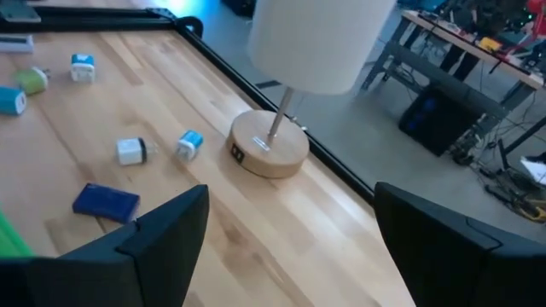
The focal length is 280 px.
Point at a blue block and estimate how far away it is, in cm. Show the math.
Position in the image: (103, 201)
Opposite edges: (78, 196), (135, 209)
Size in the image = √((135 − 78)² + (209 − 196)²) = 58 px
Actual size ≈ 6.3 cm
Depth = focal length × actual size ÷ size in the image = 280 × 6.3 ÷ 58 = 30.4 cm
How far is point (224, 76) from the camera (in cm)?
63.6
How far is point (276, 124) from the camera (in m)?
0.46
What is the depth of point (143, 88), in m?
0.51
